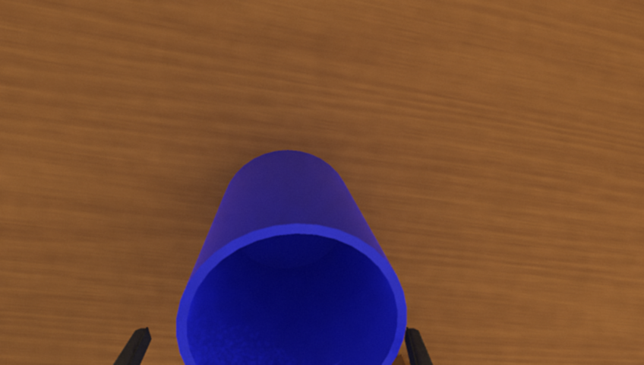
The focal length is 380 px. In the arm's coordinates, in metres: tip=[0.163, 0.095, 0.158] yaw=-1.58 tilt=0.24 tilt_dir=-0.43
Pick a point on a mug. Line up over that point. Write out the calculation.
Mug: at (290, 274)
Where the gripper would land: (278, 253)
Gap right in the picture ≈ 0.006 m
Gap up in the picture ≈ -0.010 m
Picture right, in the arm's axes = (cos(yaw), sin(yaw)) = (cos(-1.58), sin(-1.58)) = (-0.009, -1.000)
Picture up, in the arm's axes = (-sin(yaw), cos(yaw)) = (1.000, -0.009)
Move = gap right * picture right + gap up * picture up = 0.006 * (-0.009, -1.000) + (-0.010) * (1.000, -0.009) = (-0.010, -0.006) m
New position = tip + move = (0.163, 0.095) + (-0.010, -0.006) = (0.153, 0.089) m
Length of the move = sqrt((-0.010)^2 + (-0.006)^2) = 0.012 m
Lined up to begin with (within 0.02 m)? 0.012 < 0.02, so yes
